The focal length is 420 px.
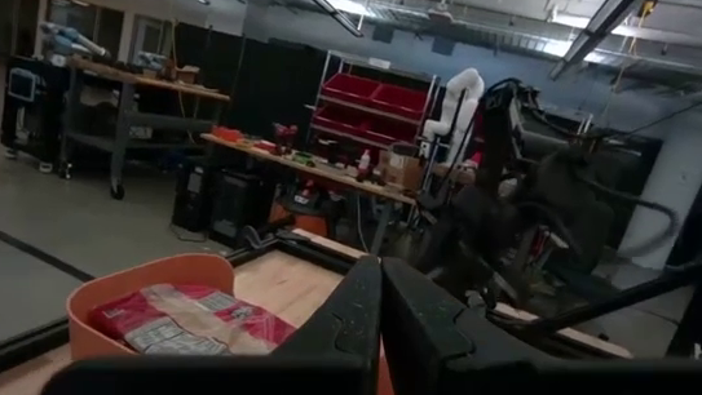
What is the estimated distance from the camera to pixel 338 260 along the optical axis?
0.914 m

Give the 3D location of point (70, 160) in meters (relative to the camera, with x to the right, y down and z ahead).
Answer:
(-2.481, -0.326, 3.642)

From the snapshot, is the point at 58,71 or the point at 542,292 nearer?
the point at 542,292

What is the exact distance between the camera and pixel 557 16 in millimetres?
4040

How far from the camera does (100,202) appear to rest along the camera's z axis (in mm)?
3337

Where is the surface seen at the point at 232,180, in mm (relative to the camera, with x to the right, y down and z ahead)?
(-923, -135, 3238)

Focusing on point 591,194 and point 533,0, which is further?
point 533,0

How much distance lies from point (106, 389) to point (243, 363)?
0.011 m

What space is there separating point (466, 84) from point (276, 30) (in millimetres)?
3477

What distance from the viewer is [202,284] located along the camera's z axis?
440 mm

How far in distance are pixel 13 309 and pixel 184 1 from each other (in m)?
4.386

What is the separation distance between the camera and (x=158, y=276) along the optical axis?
1.353 ft

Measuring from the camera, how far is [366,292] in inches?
3.16

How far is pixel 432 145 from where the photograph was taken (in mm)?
2724

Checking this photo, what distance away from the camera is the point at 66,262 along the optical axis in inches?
90.06

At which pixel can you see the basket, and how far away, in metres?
(124, 296), 0.392 metres

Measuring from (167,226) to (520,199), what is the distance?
10.631 ft
